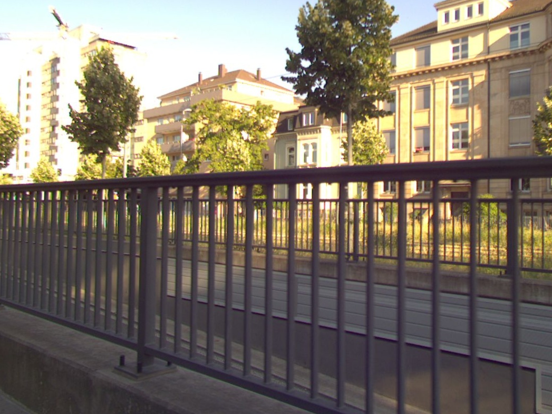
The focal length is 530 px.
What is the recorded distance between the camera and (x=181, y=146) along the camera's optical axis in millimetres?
69210

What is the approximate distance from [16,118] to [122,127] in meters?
10.8

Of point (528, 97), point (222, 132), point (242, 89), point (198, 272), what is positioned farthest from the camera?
point (242, 89)

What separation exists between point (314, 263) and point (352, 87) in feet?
10.7

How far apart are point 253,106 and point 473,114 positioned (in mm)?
23159

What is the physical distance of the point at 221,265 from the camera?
1040 cm

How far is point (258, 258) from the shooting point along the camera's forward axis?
9.68 m

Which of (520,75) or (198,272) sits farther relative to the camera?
(520,75)

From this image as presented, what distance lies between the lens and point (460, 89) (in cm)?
4358

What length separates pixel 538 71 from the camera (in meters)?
38.7

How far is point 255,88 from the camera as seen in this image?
68698 mm

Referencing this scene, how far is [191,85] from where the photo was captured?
258 ft

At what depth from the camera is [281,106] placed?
70.4m

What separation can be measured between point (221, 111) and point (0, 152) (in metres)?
34.5

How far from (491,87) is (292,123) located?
2290 centimetres

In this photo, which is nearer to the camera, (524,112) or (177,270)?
(177,270)

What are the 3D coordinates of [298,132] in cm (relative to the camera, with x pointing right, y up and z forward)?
(236, 756, 5468)

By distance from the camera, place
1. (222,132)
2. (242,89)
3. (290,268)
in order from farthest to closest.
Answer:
(242,89), (222,132), (290,268)

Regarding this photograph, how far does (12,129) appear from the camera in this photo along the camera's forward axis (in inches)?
955

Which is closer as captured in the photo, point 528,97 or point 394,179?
point 528,97

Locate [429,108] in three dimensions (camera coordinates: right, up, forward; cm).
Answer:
(1346, 841, 4522)

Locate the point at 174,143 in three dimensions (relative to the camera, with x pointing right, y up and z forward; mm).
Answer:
(-13972, 8537, 73321)

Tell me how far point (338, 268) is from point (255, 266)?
1.98m
